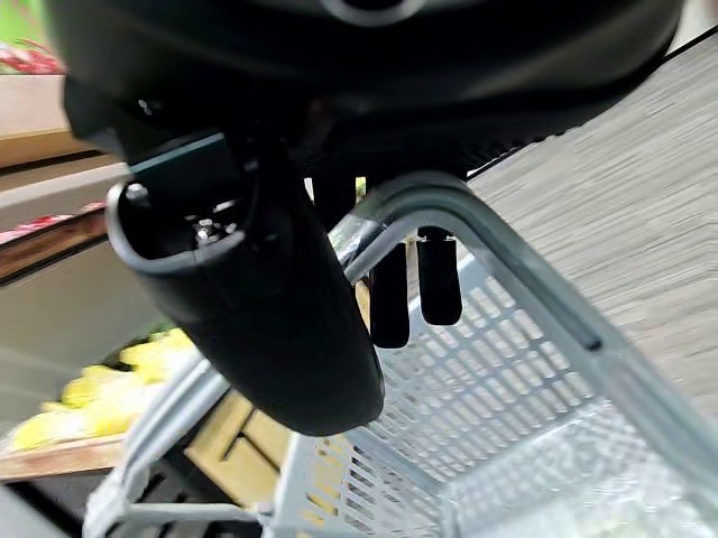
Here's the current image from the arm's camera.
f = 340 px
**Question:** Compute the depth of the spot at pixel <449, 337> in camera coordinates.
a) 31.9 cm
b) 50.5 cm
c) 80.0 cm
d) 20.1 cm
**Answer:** a

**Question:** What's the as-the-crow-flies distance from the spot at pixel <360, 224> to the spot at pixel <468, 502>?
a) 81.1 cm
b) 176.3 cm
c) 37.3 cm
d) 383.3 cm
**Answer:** c

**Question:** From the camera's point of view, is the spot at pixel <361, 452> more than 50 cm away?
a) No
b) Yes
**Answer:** a

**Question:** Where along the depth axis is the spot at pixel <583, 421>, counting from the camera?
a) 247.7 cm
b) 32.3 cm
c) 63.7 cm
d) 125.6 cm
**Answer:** b

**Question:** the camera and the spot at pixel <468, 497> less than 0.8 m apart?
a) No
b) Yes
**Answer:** b

